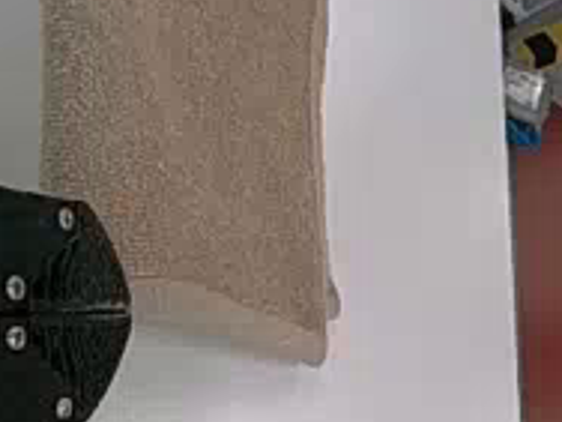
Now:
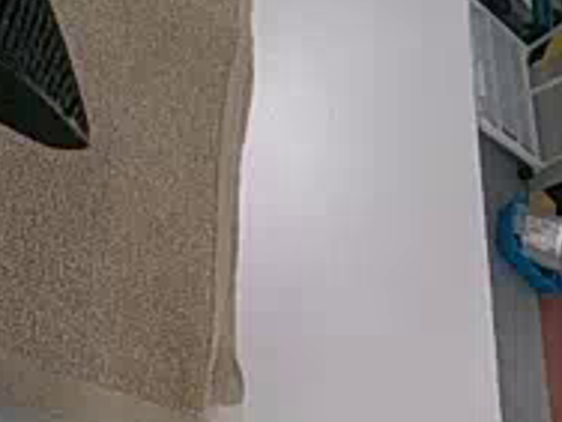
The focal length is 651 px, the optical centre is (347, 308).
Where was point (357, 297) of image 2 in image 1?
[404, 117]
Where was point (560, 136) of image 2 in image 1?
out of view
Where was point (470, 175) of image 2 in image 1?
[490, 12]
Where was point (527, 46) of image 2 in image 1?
out of view
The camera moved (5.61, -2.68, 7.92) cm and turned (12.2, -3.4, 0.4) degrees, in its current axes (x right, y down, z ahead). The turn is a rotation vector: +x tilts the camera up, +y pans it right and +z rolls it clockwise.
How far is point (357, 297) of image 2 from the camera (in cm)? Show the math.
Match in image 1: (404, 117)
Lens distortion: small
Corrected for the turn = (404, 117) rotated by (-12.2, 3.4, -0.4) degrees = (440, 260)
Parallax in x = 440 - 357 = 83 px
Pixels from centre = 440 - 347 = 93 px
Depth = (focal length * move right - pixels from centre * move ahead) / parallax = (651 * 5.61 - 93 * 7.92) / 83 = (3652.11 - 736.56) / 83 = 2915.55 / 83 = 35.1 cm
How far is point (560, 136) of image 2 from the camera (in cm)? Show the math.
Match in image 1: out of view, so can't triangulate
Depth by eye ~ 229.1 cm
